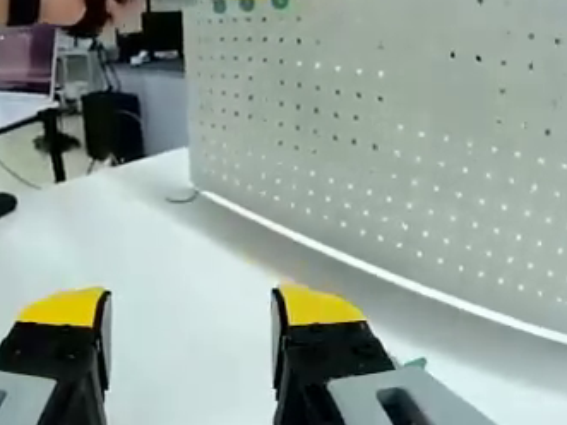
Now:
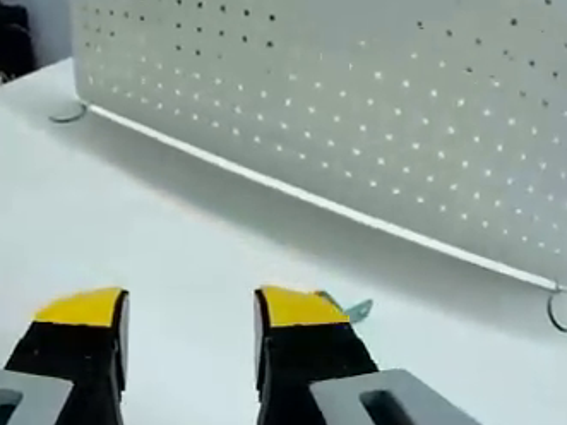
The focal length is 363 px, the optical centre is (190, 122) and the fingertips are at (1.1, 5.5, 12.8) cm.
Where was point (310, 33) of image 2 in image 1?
[388, 129]
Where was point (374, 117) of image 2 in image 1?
[440, 201]
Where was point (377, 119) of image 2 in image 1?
[443, 203]
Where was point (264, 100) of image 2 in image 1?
[350, 190]
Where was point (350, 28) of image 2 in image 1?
[420, 122]
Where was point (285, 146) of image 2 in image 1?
[367, 230]
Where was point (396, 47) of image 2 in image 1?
[457, 138]
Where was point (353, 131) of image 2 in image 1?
[423, 215]
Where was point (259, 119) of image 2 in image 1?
[346, 206]
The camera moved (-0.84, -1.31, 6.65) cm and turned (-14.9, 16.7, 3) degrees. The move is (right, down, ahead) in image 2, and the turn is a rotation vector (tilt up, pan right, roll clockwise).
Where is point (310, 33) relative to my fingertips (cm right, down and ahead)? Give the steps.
Same point in image 1: (388, 129)
Lens distortion: too large to triangulate
Depth ≈ 29.5 cm
Right of the camera ≈ 10.4 cm
Down from the camera ≈ -7.7 cm
From the fingertips = (right, down, depth) - fingertips = (10.4, -7.7, 29.5) - (1.1, 5.5, 12.8) = (9.3, -13.2, 16.7) cm
Would the fingertips close on that exact spot? no
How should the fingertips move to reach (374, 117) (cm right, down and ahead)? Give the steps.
Same point in image 1: (440, 201)
Lens distortion: too large to triangulate
Depth ≈ 29.0 cm
Right of the camera ≈ 16.1 cm
Down from the camera ≈ -0.4 cm
From the fingertips = (right, down, depth) - fingertips = (16.1, -0.4, 29.0) - (1.1, 5.5, 12.8) = (15.0, -5.9, 16.2) cm
Would the fingertips close on that exact spot? no
